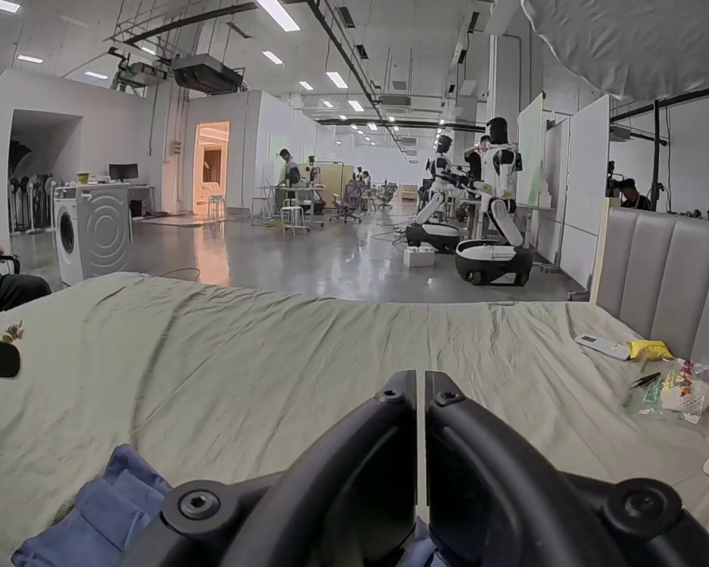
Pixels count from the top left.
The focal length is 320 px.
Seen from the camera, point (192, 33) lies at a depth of 524 cm.
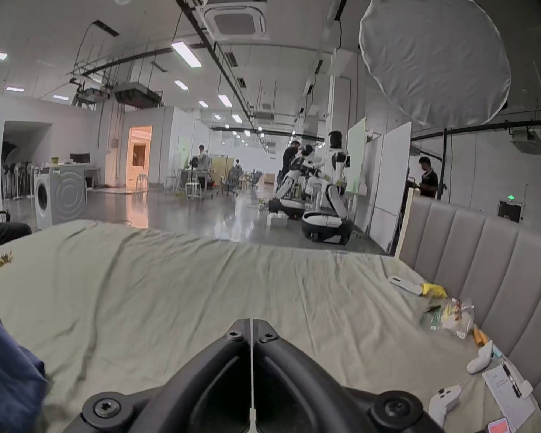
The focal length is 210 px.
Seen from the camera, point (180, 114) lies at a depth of 632 cm.
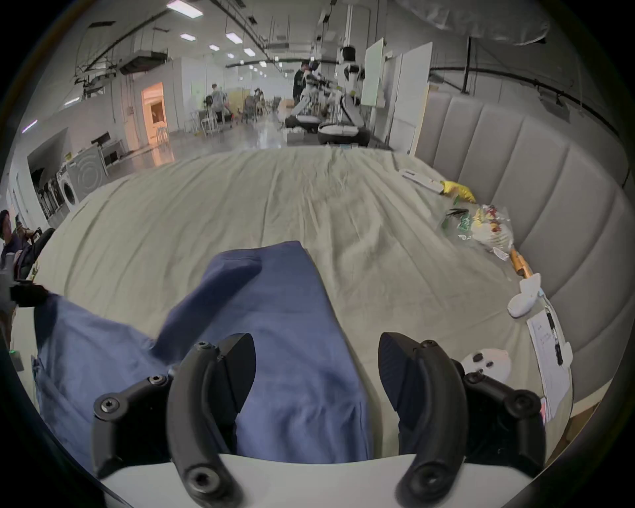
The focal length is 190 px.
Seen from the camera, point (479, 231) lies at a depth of 31 cm.
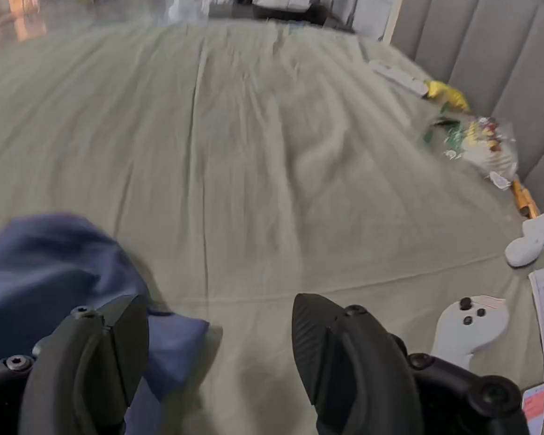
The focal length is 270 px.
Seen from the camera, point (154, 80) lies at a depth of 32 cm.
